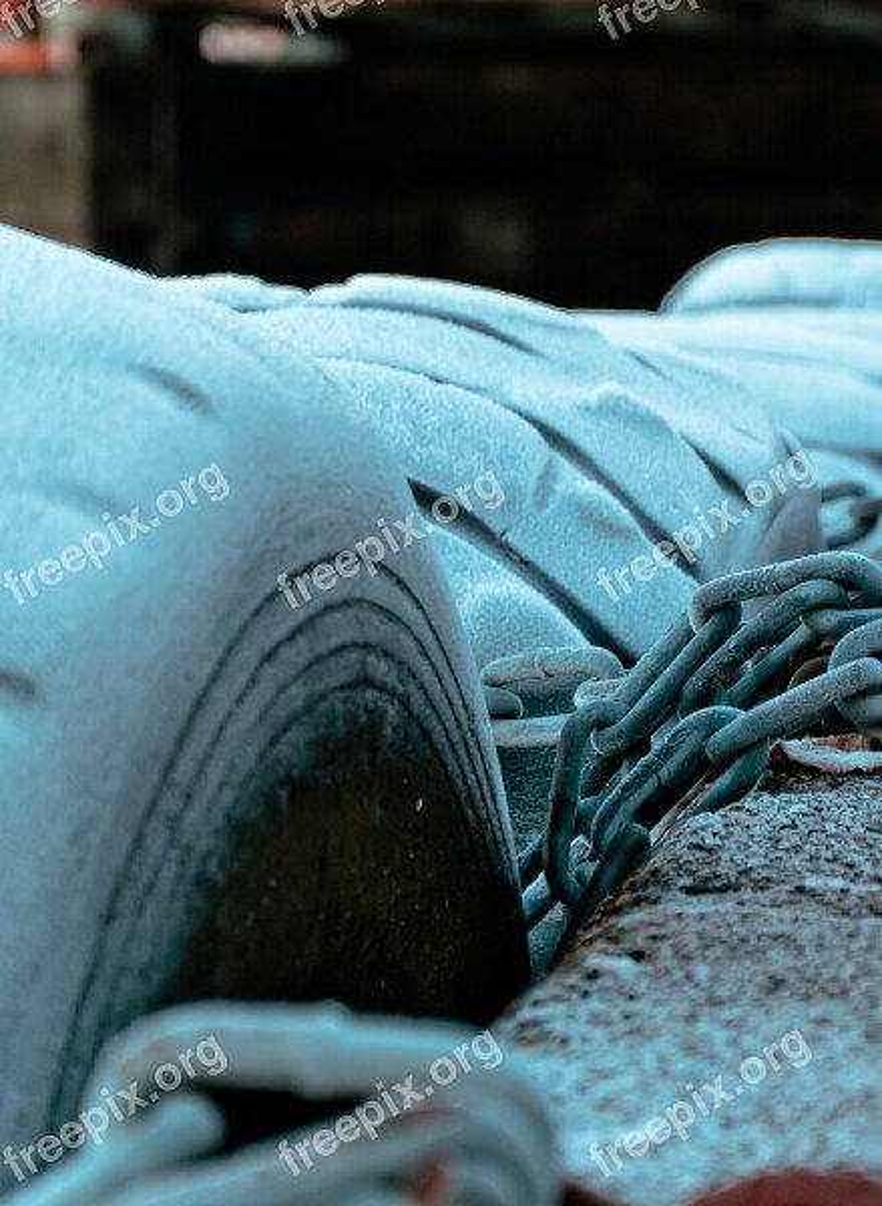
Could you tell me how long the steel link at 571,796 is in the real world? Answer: 0.1 metres
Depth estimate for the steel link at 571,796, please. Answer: 1.5 metres
